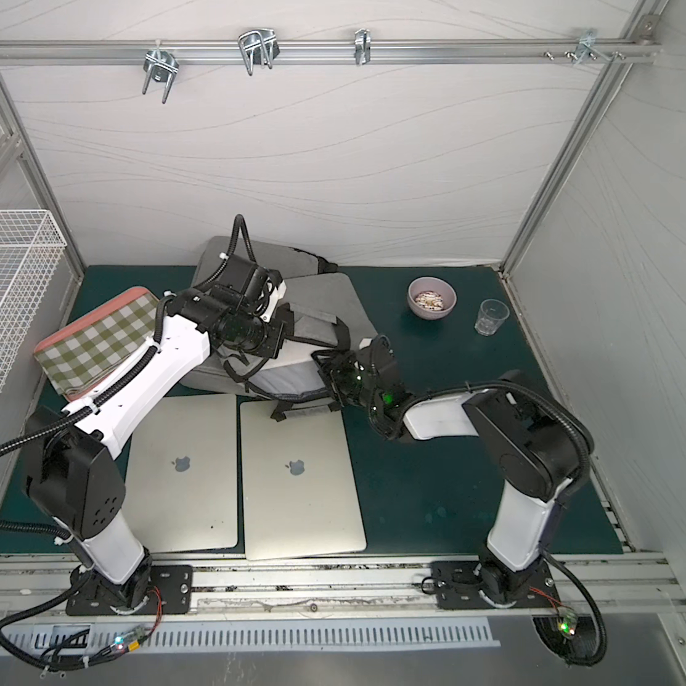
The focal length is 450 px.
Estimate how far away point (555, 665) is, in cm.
69.8
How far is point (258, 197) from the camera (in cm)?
109.6
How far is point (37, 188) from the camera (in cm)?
103.3
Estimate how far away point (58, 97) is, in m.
0.904
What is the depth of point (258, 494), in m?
0.850
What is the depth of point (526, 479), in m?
0.508
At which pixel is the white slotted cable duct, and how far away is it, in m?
(225, 638), 0.718 m
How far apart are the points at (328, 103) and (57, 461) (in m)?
0.792
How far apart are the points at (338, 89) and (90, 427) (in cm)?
77.0
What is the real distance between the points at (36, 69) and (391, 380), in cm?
87.9
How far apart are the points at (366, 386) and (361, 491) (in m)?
0.234
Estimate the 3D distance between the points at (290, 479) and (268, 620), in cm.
22.9
